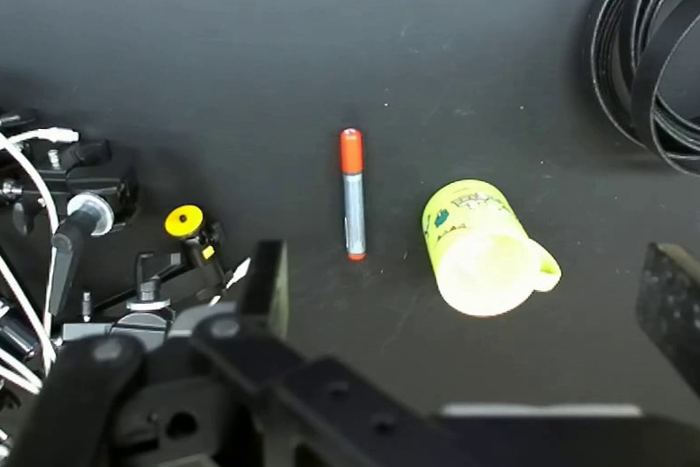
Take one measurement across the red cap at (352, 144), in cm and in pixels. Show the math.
Real size ≈ 4.1 cm
Opposite edges: (352, 128), (352, 173)
Size in pixels = 173 - 128 = 45 px
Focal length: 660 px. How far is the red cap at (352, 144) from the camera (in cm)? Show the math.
Distance = focal length · real size / size in pixels = 660 · 4.1 / 45 = 60.1 cm
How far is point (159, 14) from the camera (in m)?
0.537
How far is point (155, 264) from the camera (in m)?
0.542
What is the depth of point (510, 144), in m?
0.604
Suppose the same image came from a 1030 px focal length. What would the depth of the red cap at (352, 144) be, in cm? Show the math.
Distance = focal length · real size / size in pixels = 1030 · 4.1 / 45 = 93.8 cm
